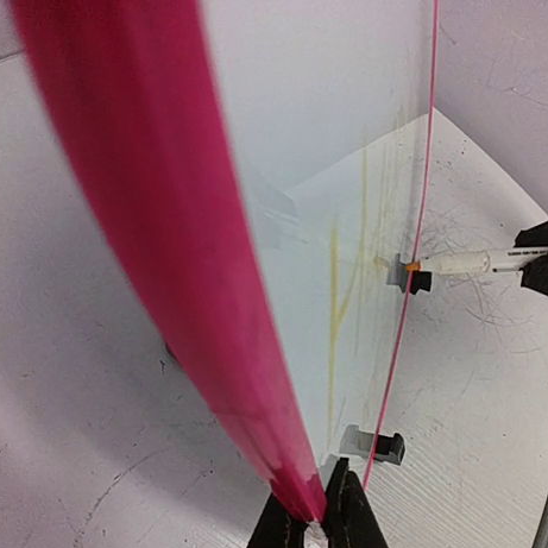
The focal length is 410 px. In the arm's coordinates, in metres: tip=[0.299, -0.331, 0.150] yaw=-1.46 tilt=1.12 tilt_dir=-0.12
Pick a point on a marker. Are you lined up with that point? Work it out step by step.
Marker: pixel (490, 260)
Where the gripper would land if lowered vertically: (213, 506)
Error right in the picture ~ 0.074 m
Error up in the picture ~ 0.086 m
Picture right, in the arm's axes = (cos(yaw), sin(yaw)) = (cos(-1.46), sin(-1.46)) = (0.111, -0.994)
Picture up, in the arm's axes = (-sin(yaw), cos(yaw)) = (0.994, 0.111)
Move = error right * picture right + error up * picture up = 0.074 * (0.111, -0.994) + 0.086 * (0.994, 0.111) = (0.094, -0.064) m
Target = tip + move = (0.299, -0.331) + (0.094, -0.064) = (0.393, -0.395) m
Length of the move = sqrt(0.094**2 + (-0.064)**2) = 0.114 m
Lined up (within 0.02 m)? 0.114 >= 0.02, so no
